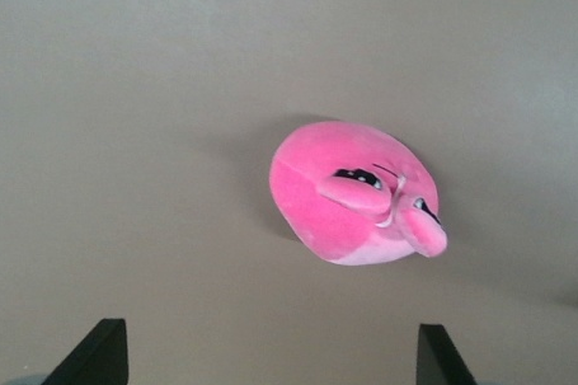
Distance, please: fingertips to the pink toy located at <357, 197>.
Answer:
10.3 in
